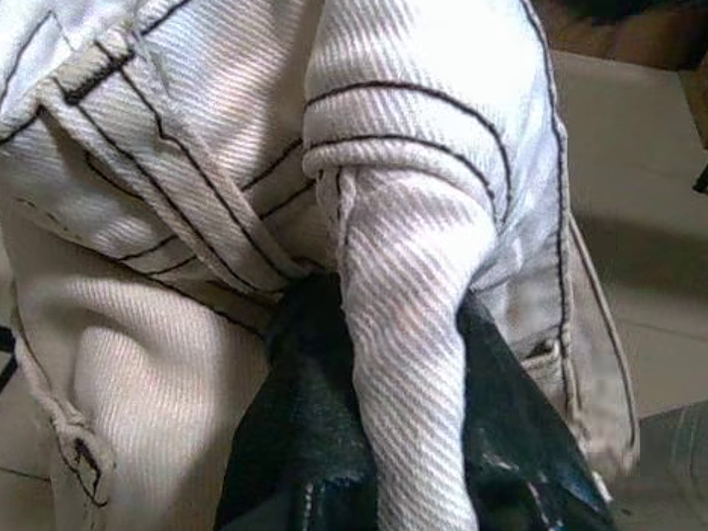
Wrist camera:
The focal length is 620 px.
The distance from the camera to the point at (x=409, y=23) is 0.07 metres.
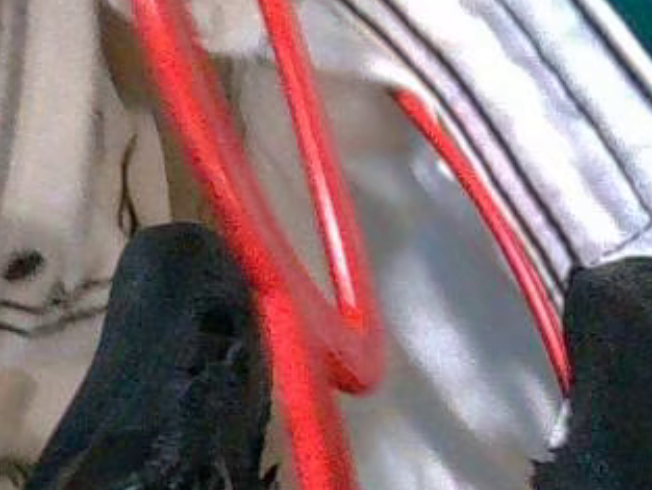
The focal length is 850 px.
The distance from the camera to the point at (x=523, y=207) is 0.13 metres.
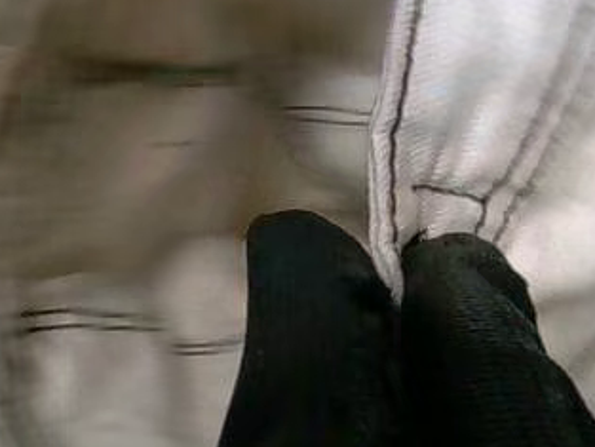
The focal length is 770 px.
The distance from the camera to the point at (x=324, y=328) is 0.07 metres.
